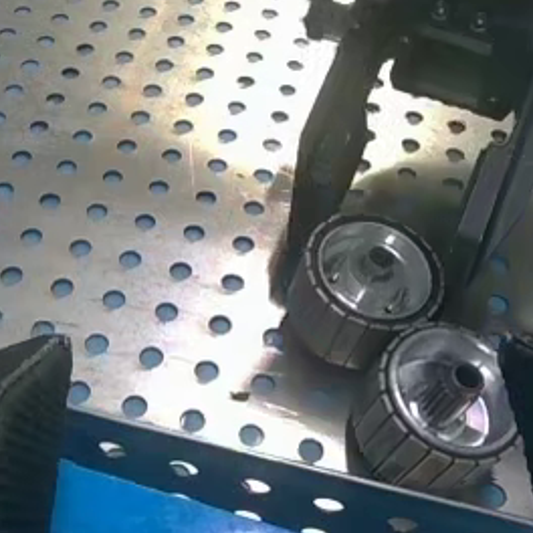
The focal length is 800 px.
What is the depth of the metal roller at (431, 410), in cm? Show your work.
Actual size ~ 3.3 cm
Endpoints: (380, 359), (488, 467)
Size in pixels = sqrt((488 - 380)**2 + (467 - 359)**2) = 153 px
Depth = focal length * actual size / size in pixels = 800 * 3.3 / 153 = 17.3 cm
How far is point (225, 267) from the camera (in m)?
0.234
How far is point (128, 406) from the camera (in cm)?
20.5
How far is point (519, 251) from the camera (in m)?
0.247
